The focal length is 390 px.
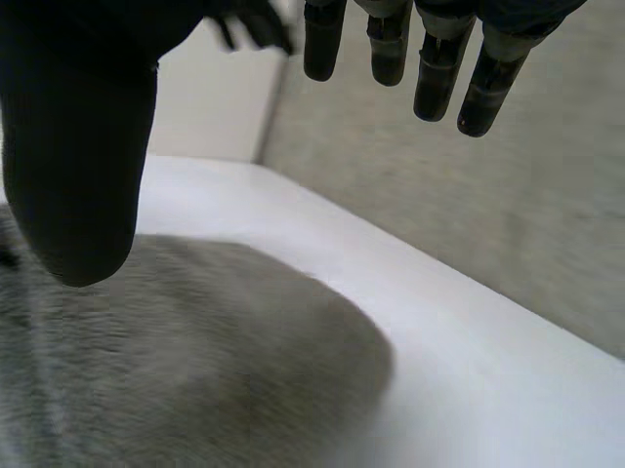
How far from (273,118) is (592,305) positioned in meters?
0.722

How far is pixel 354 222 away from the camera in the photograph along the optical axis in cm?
73.4

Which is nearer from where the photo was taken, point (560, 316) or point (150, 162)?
point (560, 316)

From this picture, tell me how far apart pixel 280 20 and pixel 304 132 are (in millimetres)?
564

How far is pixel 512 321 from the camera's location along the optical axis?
1.699 ft

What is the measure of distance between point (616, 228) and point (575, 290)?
96 mm

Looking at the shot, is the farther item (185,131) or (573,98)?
(185,131)

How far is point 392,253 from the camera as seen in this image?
0.642 meters

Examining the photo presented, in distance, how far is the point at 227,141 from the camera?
0.882m

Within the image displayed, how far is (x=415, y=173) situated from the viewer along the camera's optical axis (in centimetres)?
68.1

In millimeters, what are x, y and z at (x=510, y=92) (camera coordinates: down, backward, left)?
(-207, -569, -300)

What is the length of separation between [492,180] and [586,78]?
17.5 centimetres

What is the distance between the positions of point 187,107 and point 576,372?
2.581 feet

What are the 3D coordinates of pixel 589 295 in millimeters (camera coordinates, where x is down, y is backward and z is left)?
(89, -518, -381)

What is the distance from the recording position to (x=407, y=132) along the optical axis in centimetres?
68.7

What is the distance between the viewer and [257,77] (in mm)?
860

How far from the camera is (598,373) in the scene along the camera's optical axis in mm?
454

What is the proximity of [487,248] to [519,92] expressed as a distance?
0.779 ft

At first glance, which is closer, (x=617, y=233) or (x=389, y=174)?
(x=617, y=233)

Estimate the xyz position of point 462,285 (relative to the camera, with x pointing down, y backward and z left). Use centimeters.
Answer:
(8.4, -58.9, -23.5)

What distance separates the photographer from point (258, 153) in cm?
94.3
